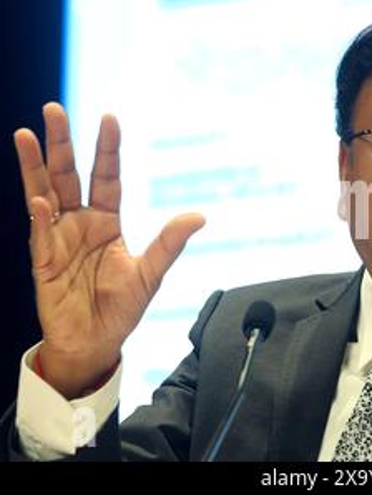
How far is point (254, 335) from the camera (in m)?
2.30
